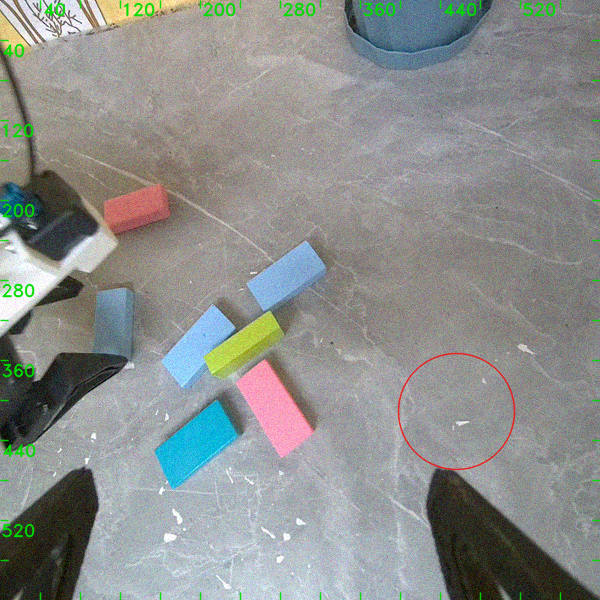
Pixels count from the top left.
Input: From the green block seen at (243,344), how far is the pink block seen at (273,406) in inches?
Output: ~1.8 in
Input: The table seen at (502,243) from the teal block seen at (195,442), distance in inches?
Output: ~10.9 in
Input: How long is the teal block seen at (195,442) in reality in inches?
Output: ~2.5 in
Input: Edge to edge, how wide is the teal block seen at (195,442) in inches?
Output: ~1.2 in
